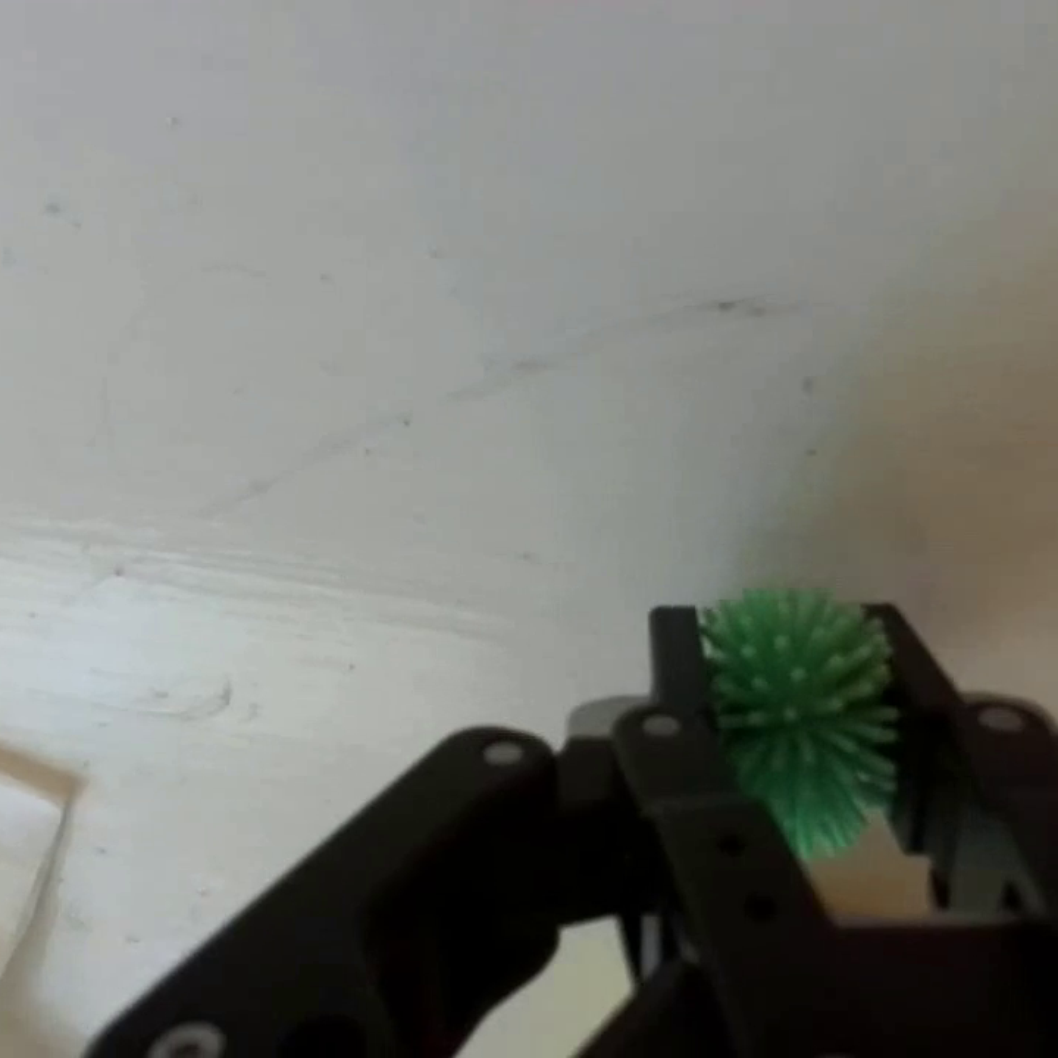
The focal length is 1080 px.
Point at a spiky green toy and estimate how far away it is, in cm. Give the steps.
Position in the image: (803, 736)
Opposite edges: (784, 589), (834, 853)
Size in the image = sqrt((834 - 784)^2 + (853 - 589)^2) = 269 px
Actual size: about 3.8 cm
Distance = focal length * actual size / size in the image = 1080 * 3.8 / 269 = 15.3 cm
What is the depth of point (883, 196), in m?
0.172
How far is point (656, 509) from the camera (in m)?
0.187
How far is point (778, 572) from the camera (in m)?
0.188
